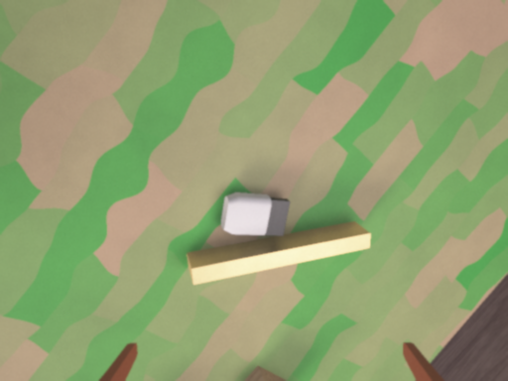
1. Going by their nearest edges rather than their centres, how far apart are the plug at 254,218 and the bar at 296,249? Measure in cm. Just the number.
0.5
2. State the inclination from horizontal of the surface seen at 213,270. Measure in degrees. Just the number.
1
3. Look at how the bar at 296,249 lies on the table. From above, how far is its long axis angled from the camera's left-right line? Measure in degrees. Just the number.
3
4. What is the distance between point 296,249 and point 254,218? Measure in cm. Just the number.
3.4
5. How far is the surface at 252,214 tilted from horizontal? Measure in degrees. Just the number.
0
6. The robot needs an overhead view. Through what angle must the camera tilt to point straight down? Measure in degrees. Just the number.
26
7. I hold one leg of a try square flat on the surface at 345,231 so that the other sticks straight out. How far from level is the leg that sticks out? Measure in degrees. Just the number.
0
